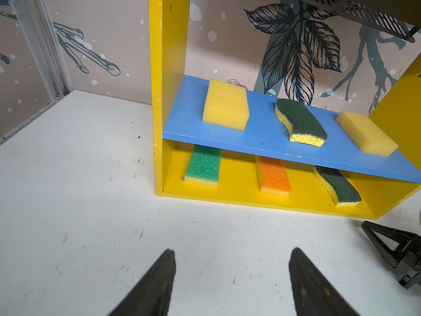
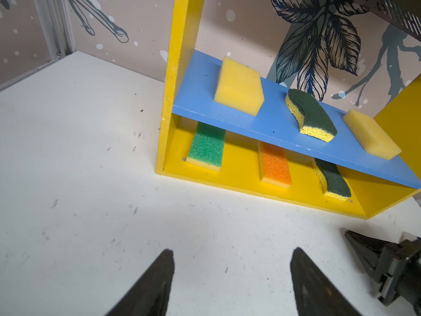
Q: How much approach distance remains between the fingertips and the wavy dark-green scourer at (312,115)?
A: 23.6 centimeters in the pointing direction.
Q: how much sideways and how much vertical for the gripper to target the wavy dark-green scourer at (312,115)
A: Shift 14.1 centimeters right and 0.7 centimeters up.
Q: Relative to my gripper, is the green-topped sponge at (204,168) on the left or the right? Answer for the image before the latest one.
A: My answer: left.
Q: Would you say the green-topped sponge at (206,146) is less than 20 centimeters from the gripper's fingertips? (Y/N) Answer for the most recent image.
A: N.
